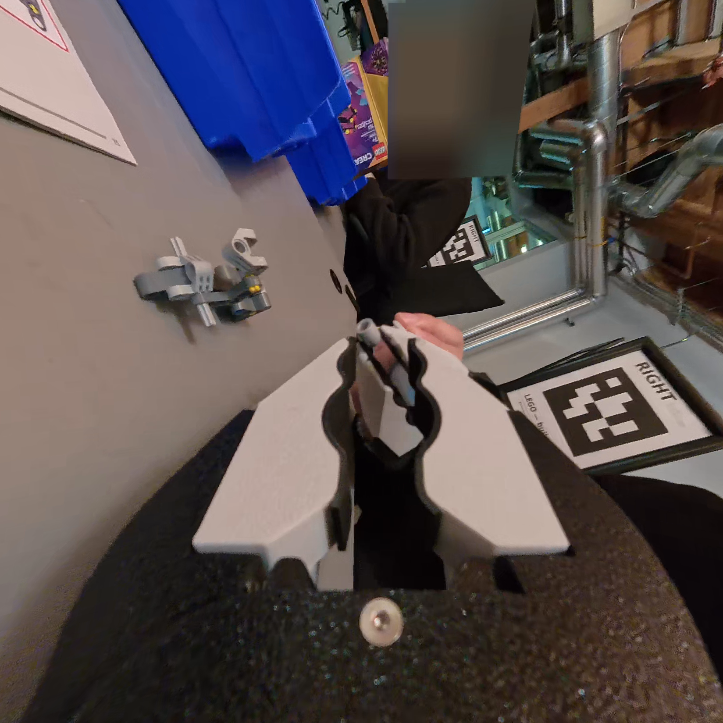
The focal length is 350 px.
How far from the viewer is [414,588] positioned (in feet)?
0.86

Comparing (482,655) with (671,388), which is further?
(671,388)

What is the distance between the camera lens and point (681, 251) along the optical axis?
3270 mm

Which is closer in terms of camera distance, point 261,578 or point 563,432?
point 261,578

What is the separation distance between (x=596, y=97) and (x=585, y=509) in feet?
13.23

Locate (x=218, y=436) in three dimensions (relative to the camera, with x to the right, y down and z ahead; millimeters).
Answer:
(-35, 19, 90)

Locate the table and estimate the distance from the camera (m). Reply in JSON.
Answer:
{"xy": [54, 368], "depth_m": 0.108}

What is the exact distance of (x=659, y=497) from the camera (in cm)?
29.9

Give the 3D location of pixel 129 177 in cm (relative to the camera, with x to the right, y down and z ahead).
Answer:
(-10.4, -8.2, 17.2)

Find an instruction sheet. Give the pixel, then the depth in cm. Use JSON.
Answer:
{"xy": [31, 50], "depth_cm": 14.6}

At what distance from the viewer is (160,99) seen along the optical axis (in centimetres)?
22.6

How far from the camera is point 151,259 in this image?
0.16 m

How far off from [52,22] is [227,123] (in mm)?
94

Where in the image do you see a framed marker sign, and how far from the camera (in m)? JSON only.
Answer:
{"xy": [601, 410], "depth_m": 0.619}

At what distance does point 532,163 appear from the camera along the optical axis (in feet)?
14.69

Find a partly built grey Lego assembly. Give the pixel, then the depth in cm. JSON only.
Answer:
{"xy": [204, 282], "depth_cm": 15.3}

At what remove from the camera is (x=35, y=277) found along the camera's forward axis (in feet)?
0.37

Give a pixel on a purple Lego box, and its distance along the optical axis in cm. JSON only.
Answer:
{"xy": [364, 113], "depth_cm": 57.4}

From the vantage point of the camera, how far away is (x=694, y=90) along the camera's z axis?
2811 mm

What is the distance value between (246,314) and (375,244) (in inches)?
29.99

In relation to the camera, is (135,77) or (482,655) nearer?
(482,655)

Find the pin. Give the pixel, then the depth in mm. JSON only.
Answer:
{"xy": [368, 330], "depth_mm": 149}

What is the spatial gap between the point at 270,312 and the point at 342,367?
0.15 m
